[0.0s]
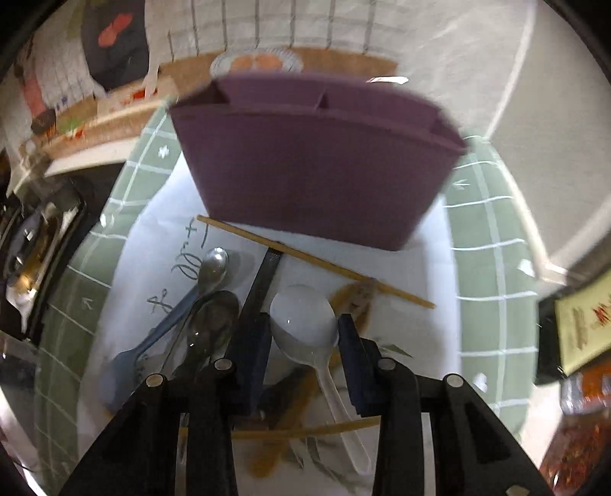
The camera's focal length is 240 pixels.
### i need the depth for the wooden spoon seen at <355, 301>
15.2 centimetres

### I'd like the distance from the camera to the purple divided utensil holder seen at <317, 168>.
12.8 centimetres

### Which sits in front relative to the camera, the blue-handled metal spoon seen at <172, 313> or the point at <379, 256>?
the blue-handled metal spoon seen at <172, 313>

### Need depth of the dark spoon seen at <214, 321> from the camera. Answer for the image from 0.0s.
15.1 centimetres

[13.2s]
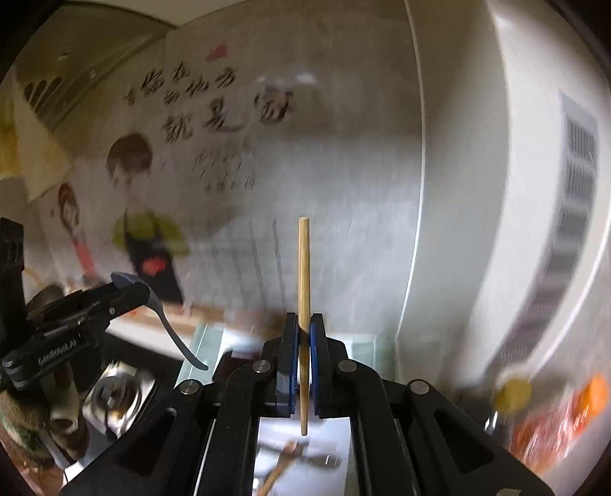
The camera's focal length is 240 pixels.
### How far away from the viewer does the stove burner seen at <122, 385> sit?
34.9 centimetres

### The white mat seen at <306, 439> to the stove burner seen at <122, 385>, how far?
41.2 centimetres

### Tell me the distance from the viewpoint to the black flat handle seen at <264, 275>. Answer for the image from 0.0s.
16.8 centimetres

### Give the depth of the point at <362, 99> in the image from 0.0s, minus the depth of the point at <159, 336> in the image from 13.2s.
-39.8 centimetres

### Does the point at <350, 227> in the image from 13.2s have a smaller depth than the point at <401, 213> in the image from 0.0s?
no

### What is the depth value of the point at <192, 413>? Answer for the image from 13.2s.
5.1 centimetres

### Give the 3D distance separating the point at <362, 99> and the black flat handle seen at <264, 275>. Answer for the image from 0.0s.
15.4 centimetres

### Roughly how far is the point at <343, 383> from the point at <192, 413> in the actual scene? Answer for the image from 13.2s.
5.0 centimetres

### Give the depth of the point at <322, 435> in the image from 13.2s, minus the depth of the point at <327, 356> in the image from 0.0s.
21.1 centimetres

